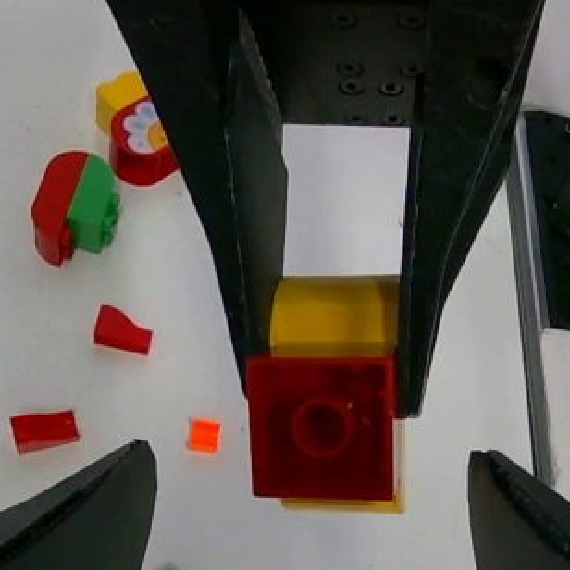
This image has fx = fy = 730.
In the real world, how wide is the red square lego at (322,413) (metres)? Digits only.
0.03

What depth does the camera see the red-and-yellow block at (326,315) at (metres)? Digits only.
0.18

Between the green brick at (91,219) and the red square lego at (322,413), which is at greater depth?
green brick

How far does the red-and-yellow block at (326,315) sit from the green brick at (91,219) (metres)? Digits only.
0.28

